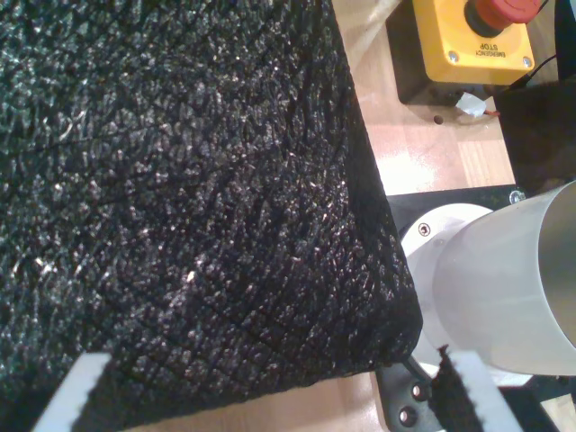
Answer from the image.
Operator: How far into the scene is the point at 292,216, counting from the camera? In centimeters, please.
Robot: approx. 23.2 centimeters
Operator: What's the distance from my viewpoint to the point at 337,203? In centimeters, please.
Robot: approx. 24.2 centimeters
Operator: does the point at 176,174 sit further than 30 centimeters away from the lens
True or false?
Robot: false
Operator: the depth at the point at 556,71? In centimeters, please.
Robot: approx. 96.2 centimeters
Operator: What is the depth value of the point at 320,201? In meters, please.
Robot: approx. 0.240 meters
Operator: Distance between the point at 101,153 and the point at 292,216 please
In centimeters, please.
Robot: approx. 8.0 centimeters
